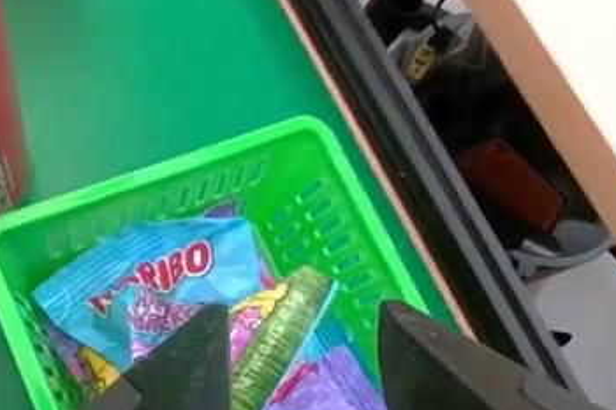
How far up or down in the gripper frame must the TCP shift to be aligned with the green tray seen at (278, 169)? Report lengths in inches.
Answer:
Around 0.3 inches up, I think.
Quick check: fingertips to the blue candy bag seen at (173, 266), along the approach axis, how far? Report lengths in inches.
Answer:
Approximately 2.6 inches.
Say whether the arm needs to shift left or right to align with the blue candy bag.
Answer:
From what I can see, left.
